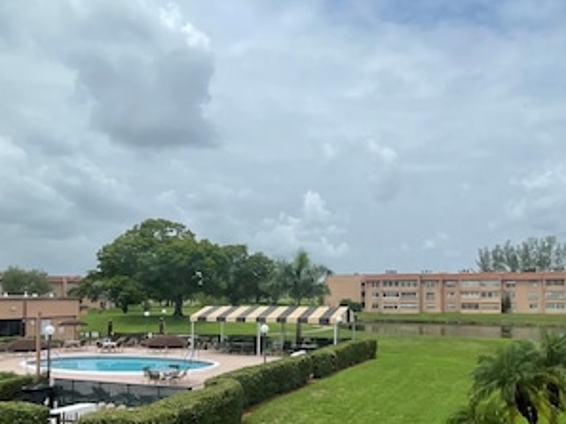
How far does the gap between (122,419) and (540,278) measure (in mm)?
29580

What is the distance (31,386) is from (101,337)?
12.2m

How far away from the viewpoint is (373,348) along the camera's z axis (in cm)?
1478

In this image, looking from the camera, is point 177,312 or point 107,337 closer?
point 107,337

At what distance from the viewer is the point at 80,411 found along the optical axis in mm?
8031

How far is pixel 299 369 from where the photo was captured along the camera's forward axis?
10.4 meters

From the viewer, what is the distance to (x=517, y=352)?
15.7 ft

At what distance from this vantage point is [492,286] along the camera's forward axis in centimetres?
4060

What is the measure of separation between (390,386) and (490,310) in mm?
31686

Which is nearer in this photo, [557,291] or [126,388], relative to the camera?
[126,388]

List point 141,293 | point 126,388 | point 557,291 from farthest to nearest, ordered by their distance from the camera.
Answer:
point 141,293
point 557,291
point 126,388

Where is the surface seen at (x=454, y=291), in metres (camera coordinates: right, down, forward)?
(15.59, 7.29, 44.61)

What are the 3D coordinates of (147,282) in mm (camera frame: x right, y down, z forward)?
(-8959, 5124, 37483)

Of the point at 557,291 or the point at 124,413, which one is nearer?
the point at 124,413

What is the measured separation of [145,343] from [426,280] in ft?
108

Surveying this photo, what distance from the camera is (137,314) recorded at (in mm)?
39906

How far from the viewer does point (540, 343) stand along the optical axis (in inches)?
190

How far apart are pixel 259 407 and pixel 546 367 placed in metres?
5.32

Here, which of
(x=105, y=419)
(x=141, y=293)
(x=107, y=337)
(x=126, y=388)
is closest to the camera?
(x=105, y=419)

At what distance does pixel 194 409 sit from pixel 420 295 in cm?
4314

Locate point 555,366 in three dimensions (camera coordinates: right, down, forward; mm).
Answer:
(2603, 1469, 4493)

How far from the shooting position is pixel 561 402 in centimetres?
445

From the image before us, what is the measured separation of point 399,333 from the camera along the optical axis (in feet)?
79.2
